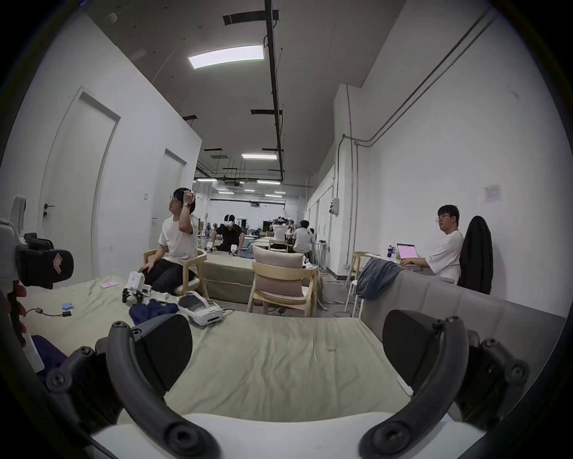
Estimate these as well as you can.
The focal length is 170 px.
Looking at this photo, what's the depth of the cover at <287, 340> in feet? No need to be exact.
=> 2 feet
Which one is closer to the lens, the surface at <287, 377> or the surface at <237, 158>, in this image?
=> The surface at <287, 377>
